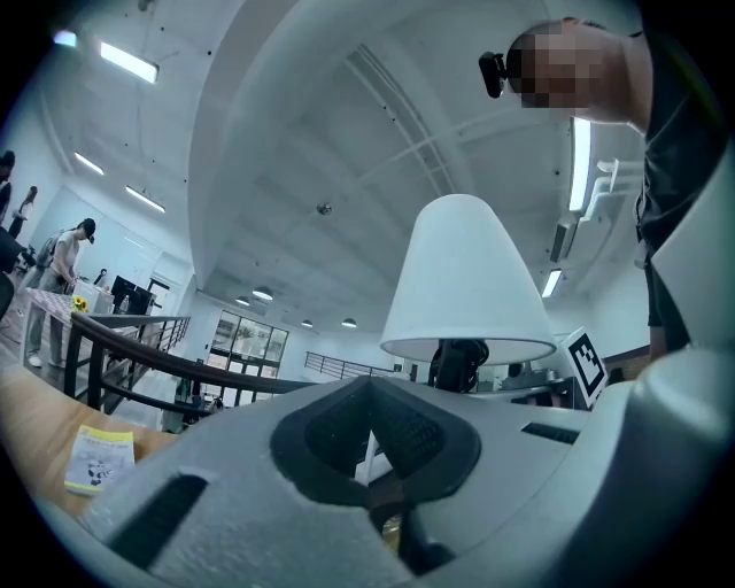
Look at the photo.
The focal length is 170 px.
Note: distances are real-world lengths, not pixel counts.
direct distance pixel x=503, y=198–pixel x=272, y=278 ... 6.88m
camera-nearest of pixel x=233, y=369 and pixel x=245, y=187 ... pixel x=245, y=187
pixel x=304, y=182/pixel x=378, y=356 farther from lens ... pixel x=378, y=356
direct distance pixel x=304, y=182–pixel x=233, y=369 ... 8.08m
